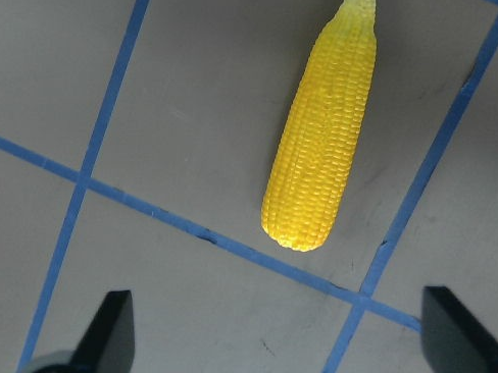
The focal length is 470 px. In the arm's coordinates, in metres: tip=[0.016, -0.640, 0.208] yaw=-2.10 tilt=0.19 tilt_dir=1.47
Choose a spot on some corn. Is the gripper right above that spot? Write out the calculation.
Corn: pixel (311, 166)
Going straight down, the gripper lands at: (296, 174)
Gap right in the picture: about 0.009 m
Gap up in the picture: about 0.006 m
Picture right, in the arm's axes = (cos(yaw), sin(yaw)) = (cos(-2.10), sin(-2.10)) = (-0.505, -0.863)
Picture up, in the arm's axes = (-sin(yaw), cos(yaw)) = (0.863, -0.505)
Move = gap right * picture right + gap up * picture up = 0.009 * (-0.505, -0.863) + 0.006 * (0.863, -0.505) = (0.001, -0.011) m
Goal = tip + move = (0.016, -0.640) + (0.001, -0.011) = (0.017, -0.651) m
Distance to move = sqrt(0.001^2 + (-0.011)^2) = 0.011 m
Lined up (within 0.02 m)? 0.011 < 0.02, so yes
